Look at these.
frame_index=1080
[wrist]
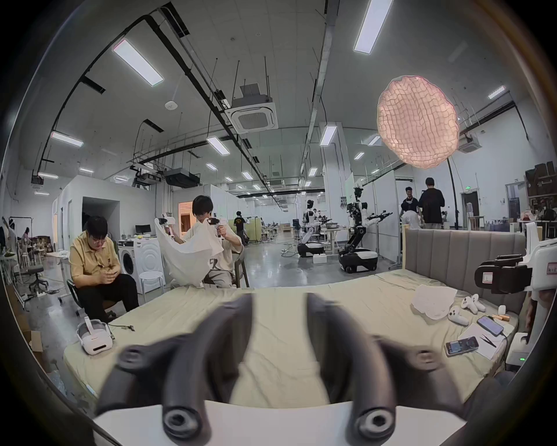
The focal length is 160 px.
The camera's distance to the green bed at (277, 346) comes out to 1.7 ft.
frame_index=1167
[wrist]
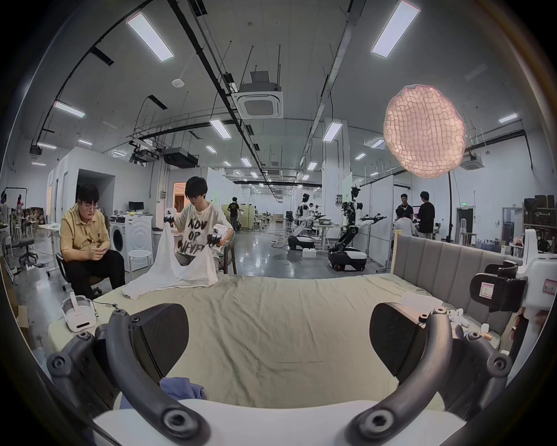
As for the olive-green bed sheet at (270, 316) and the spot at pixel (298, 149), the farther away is the spot at pixel (298, 149).
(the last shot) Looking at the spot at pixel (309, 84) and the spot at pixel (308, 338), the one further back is the spot at pixel (309, 84).
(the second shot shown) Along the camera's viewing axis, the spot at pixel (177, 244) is 5.0 ft out.
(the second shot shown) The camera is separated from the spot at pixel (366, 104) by 13.8 ft.
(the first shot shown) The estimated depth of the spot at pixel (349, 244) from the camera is 9.4 ft.
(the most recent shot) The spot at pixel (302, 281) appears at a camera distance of 3.8 ft.
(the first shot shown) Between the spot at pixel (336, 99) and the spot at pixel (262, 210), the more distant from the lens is the spot at pixel (262, 210).
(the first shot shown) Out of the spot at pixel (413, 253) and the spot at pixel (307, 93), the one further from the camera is the spot at pixel (307, 93).
